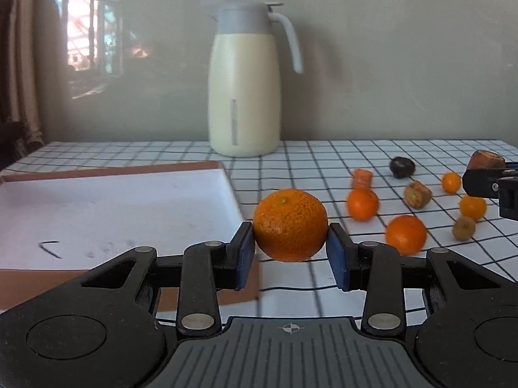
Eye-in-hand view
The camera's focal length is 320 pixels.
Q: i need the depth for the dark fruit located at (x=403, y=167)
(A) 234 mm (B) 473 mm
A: (B) 473 mm
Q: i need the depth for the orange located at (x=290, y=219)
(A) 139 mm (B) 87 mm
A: (A) 139 mm
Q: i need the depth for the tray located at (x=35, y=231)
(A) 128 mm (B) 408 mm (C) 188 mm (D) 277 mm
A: (D) 277 mm
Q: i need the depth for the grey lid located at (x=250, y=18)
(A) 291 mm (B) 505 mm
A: (B) 505 mm
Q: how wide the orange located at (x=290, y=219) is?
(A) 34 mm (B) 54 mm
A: (A) 34 mm
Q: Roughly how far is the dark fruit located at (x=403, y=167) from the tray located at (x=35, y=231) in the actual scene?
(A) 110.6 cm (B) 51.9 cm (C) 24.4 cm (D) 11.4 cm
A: (B) 51.9 cm
